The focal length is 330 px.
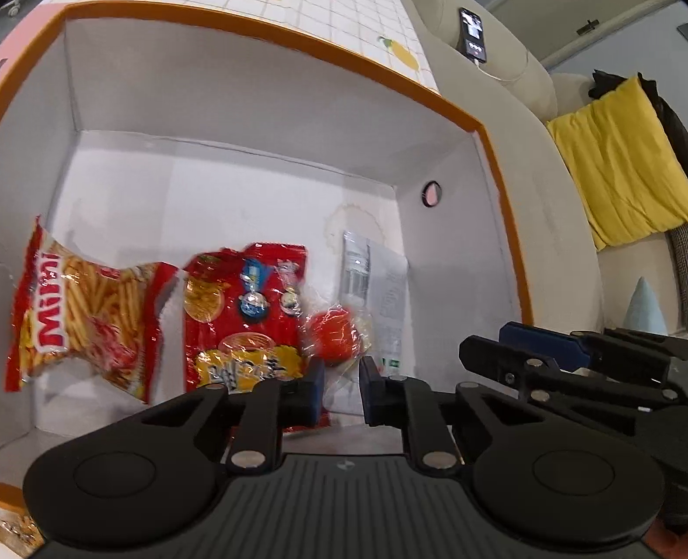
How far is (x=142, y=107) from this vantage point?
6.40 inches

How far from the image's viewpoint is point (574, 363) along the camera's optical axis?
0.452 ft

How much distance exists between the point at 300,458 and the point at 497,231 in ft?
0.652

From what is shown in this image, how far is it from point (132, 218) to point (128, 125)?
71mm

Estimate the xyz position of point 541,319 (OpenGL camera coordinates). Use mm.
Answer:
(295, -58, -420)

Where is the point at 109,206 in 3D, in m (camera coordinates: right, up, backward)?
(-0.153, 0.049, -0.169)

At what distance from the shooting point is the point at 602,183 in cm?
63.9

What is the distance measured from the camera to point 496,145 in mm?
484

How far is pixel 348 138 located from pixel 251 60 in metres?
0.100

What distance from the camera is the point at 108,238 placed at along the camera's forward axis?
0.543 feet

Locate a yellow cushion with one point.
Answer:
[619,162]

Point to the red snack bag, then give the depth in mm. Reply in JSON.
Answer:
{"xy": [245, 315], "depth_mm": 178}

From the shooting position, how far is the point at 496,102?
0.565 m

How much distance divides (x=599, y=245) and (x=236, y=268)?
92.3cm

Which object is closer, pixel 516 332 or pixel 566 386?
pixel 566 386

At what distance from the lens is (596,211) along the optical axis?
0.665 meters

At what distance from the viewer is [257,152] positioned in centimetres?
23.3

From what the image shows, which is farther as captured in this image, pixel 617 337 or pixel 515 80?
pixel 515 80

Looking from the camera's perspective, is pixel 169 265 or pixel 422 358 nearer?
pixel 169 265
